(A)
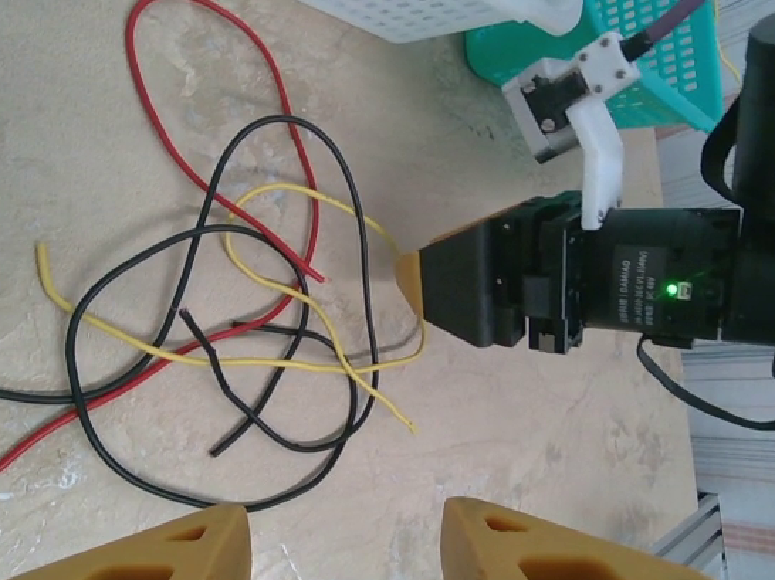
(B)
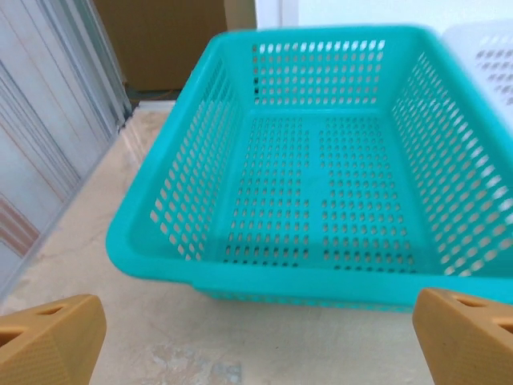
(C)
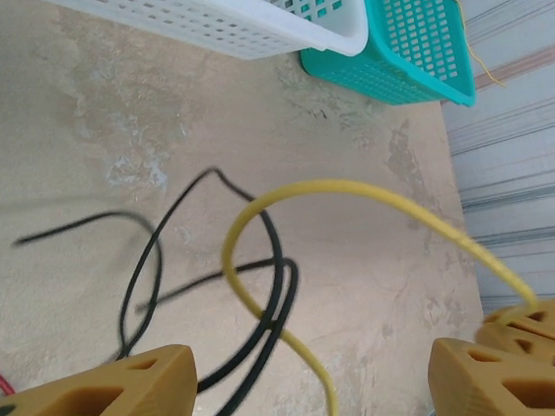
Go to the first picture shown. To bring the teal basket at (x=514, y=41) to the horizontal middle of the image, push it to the left.
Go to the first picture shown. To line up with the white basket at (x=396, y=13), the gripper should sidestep right.
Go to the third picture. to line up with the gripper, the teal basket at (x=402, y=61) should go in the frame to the left.
